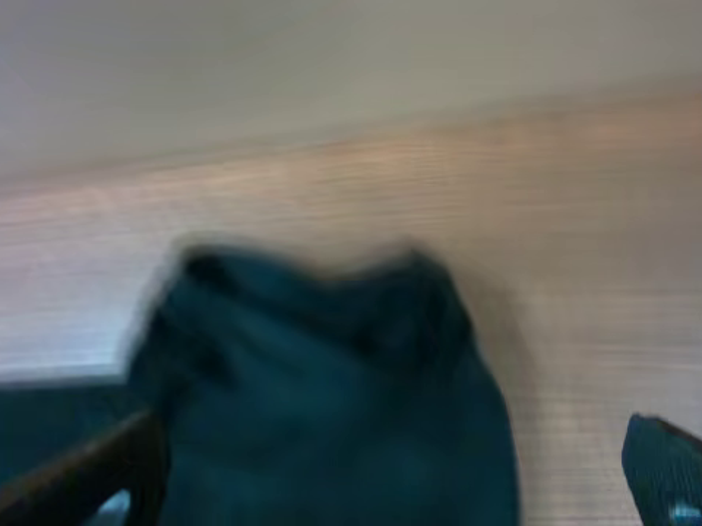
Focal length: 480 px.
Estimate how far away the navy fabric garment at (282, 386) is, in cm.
21.8
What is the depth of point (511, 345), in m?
0.20
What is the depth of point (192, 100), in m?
0.20
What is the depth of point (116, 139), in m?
0.23
